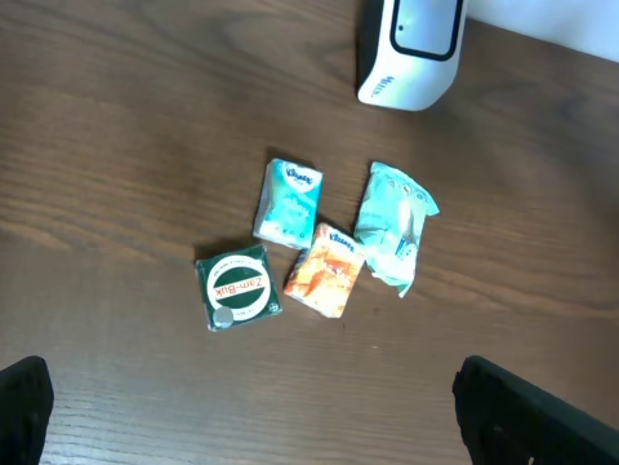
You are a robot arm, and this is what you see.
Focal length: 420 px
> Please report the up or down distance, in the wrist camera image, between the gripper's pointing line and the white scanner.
up 71mm
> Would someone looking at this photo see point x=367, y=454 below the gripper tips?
yes
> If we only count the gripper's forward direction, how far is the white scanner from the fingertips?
around 375mm
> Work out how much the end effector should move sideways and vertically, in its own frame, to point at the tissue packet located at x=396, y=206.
right 140mm and down 80mm
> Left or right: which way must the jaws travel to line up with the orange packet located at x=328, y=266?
right
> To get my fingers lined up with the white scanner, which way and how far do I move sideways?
right 154mm
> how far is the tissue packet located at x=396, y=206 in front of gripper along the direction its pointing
around 301mm
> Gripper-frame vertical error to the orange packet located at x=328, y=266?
down 120mm
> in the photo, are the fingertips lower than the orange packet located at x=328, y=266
yes
